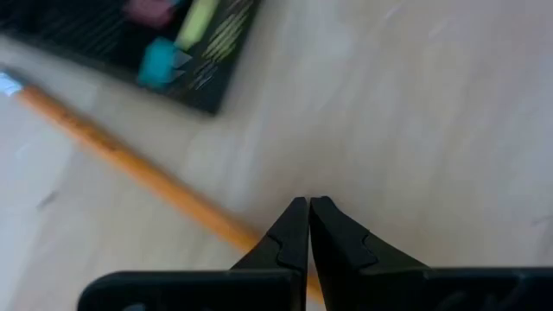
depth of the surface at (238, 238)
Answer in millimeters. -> ~105 millimeters
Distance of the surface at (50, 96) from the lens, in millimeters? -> ~112 millimeters
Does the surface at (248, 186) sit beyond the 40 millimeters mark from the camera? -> Yep
